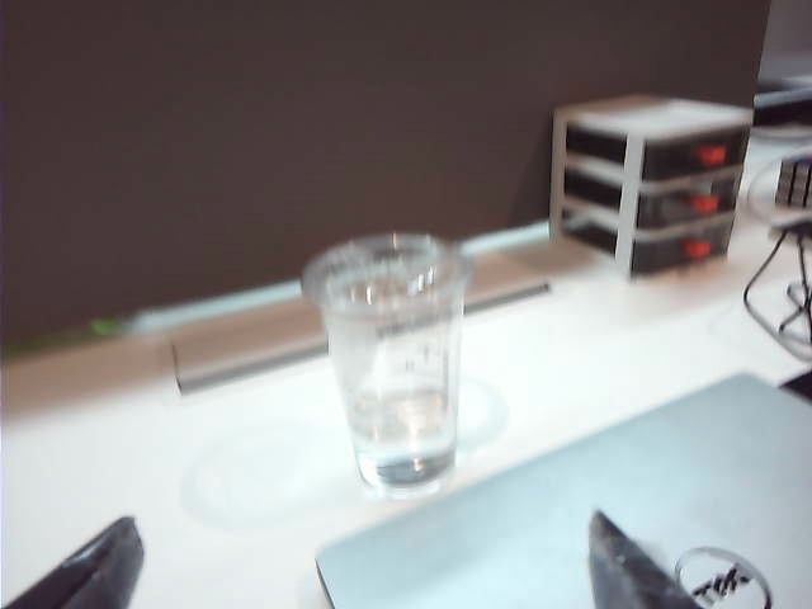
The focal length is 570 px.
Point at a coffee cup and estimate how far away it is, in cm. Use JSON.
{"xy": [390, 362], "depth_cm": 30.1}
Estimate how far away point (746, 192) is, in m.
0.834
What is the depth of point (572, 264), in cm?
65.3
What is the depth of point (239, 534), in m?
0.335
